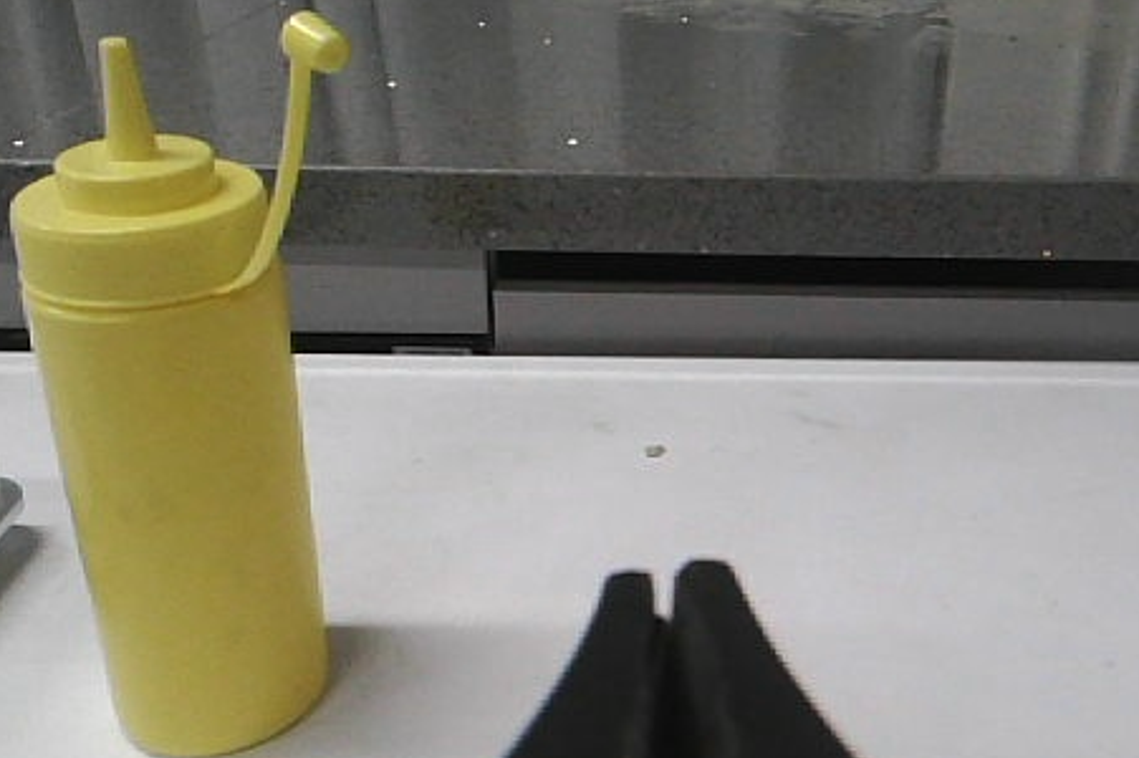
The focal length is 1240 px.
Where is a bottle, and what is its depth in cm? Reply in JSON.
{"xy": [172, 468], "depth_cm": 32.2}
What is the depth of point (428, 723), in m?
0.379
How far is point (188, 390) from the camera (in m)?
0.316
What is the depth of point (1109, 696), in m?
0.394
